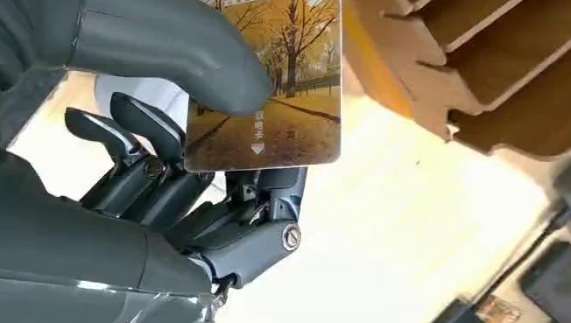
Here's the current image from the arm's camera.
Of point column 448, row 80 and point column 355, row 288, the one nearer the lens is point column 448, row 80.
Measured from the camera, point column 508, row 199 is 390 millimetres away.
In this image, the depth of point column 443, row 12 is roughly 174 millimetres.
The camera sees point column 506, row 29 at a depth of 192 millimetres.
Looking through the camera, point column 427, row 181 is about 338 millimetres away.
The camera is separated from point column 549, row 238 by 436 millimetres.
